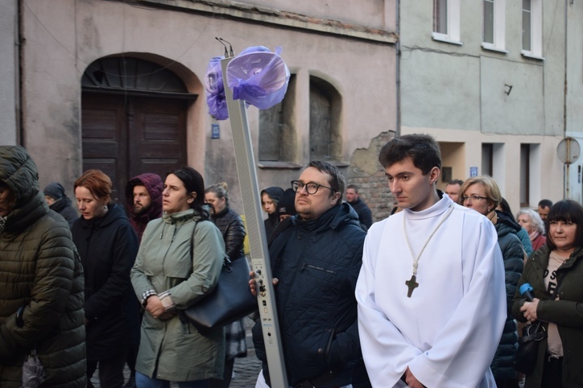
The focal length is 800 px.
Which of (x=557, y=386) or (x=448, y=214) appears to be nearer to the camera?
(x=448, y=214)

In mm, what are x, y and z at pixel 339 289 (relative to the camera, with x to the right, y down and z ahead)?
(244, 486, 4061)

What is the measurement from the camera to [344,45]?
15378 mm

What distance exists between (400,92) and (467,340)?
44.6 feet

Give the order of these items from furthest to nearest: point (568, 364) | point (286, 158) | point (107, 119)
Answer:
1. point (286, 158)
2. point (107, 119)
3. point (568, 364)

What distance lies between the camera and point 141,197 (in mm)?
6147

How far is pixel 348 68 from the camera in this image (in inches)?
610

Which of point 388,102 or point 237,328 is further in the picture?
point 388,102

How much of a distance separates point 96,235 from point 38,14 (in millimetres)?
6205

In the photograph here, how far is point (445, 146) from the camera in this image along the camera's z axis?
18961 millimetres

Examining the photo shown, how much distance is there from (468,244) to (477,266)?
0.10 metres

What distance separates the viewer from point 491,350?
3471 millimetres

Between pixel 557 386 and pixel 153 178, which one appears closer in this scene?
pixel 557 386

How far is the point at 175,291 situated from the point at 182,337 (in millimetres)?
301

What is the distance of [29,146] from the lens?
10.7 m

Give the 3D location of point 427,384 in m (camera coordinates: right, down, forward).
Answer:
(0.58, 0.82, 3.42)

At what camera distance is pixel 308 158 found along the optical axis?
14839 millimetres

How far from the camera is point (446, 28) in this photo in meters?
18.1

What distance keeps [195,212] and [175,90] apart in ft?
26.3

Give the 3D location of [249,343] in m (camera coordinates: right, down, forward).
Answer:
(-0.51, 1.81, 9.64)

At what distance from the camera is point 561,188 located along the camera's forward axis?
2223 cm

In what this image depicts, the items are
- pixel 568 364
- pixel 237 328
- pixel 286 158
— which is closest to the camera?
pixel 568 364

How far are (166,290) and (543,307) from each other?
233 cm
